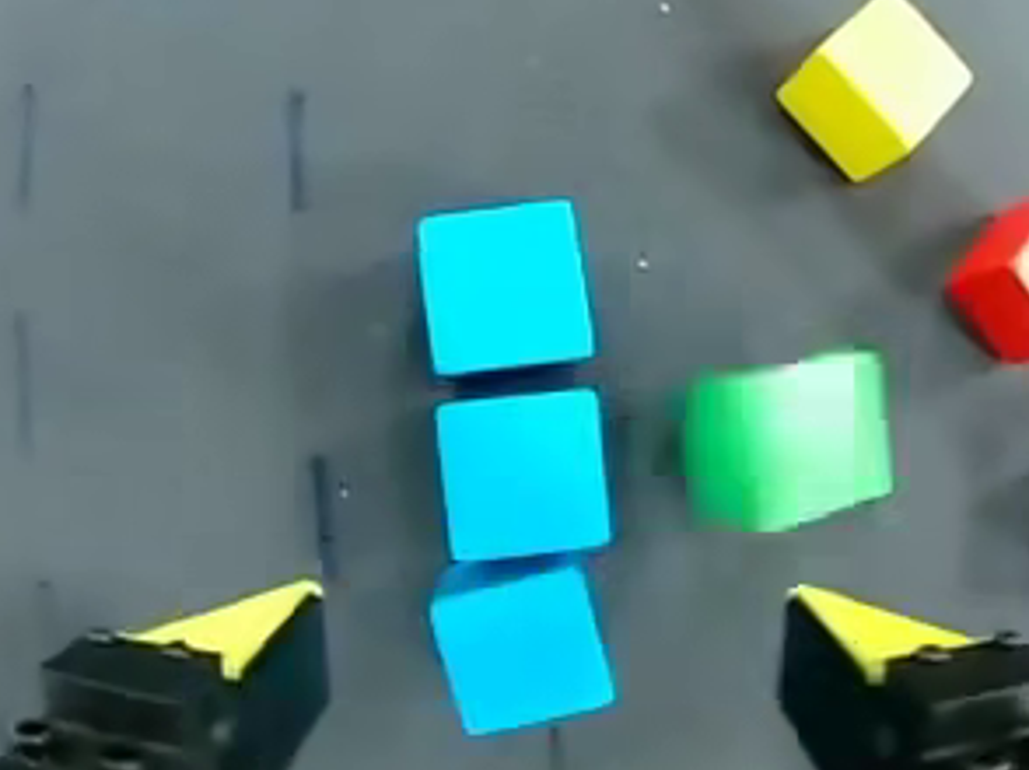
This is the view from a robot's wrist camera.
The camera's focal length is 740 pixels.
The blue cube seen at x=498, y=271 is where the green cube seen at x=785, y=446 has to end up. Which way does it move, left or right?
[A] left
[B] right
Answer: A
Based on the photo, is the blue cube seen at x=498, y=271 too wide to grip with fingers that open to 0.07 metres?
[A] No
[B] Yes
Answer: A
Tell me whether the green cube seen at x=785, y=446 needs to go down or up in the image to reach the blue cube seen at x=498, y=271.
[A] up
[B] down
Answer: A
